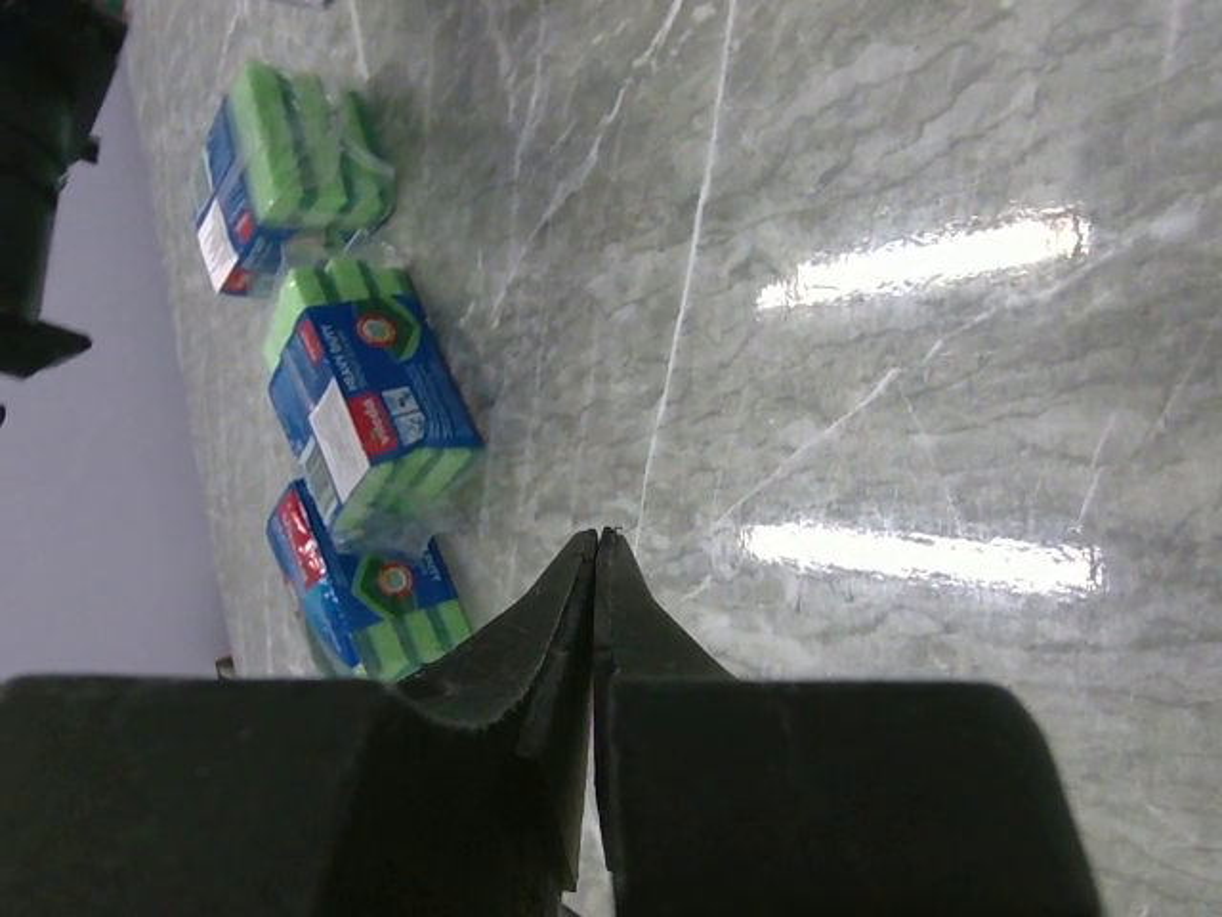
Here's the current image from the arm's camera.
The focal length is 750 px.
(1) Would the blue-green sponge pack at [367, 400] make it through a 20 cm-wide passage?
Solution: Yes
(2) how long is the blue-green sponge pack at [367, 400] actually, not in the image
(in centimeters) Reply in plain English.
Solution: In real life, the blue-green sponge pack at [367, 400] is about 14.4 cm long.
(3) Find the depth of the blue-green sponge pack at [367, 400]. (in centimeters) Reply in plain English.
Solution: From the lens, the blue-green sponge pack at [367, 400] is about 34.6 cm away.
